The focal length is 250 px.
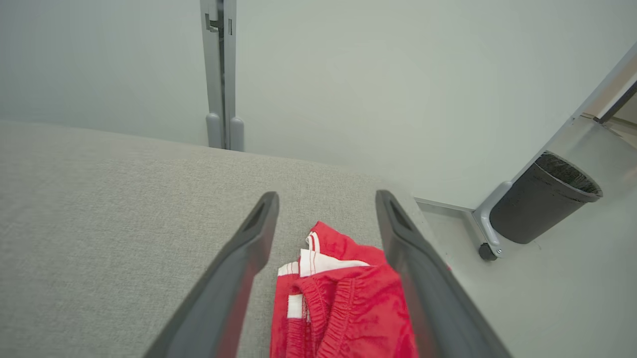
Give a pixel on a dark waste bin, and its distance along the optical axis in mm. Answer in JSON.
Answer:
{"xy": [543, 198], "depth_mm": 821}

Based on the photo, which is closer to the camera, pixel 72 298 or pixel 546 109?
pixel 72 298

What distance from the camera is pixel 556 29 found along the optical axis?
0.557 m

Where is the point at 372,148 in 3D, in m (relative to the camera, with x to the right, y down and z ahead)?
(0.183, -0.098, 0.808)

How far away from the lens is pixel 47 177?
11.96 inches

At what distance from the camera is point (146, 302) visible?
0.232 metres

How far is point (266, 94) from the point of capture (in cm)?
70.5

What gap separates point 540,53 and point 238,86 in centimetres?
79.9

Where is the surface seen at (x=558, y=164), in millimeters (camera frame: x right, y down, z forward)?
(980, -58, 958)

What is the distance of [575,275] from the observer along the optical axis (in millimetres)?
901

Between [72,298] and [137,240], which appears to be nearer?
[72,298]

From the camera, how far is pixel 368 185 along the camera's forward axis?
46.4cm

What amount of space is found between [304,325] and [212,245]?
0.141 m

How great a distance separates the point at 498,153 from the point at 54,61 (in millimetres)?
1336

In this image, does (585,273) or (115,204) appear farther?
(585,273)

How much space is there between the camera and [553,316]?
0.745 m

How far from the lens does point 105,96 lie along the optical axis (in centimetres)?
69.2

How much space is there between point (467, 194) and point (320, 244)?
831mm
